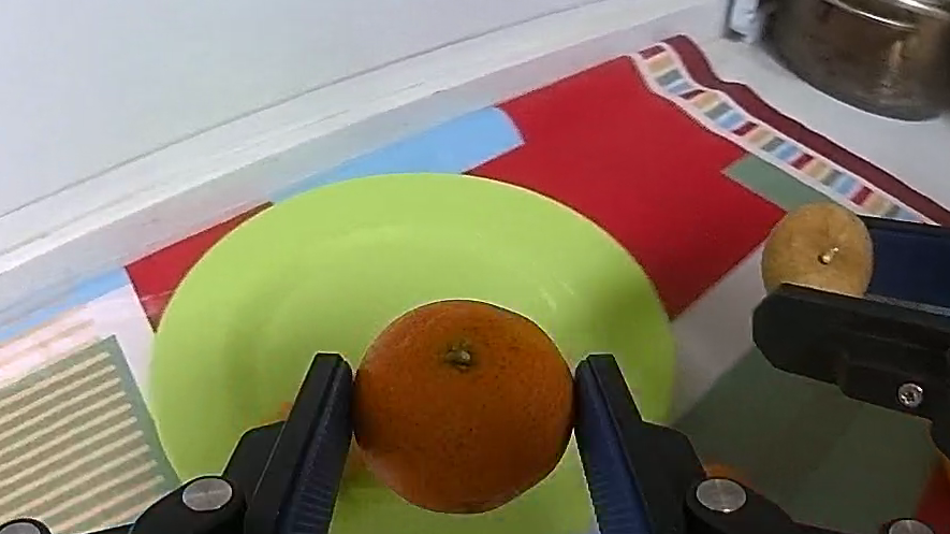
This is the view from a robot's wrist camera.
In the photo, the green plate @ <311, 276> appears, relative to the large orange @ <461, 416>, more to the left.
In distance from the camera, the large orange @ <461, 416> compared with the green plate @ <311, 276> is closer.
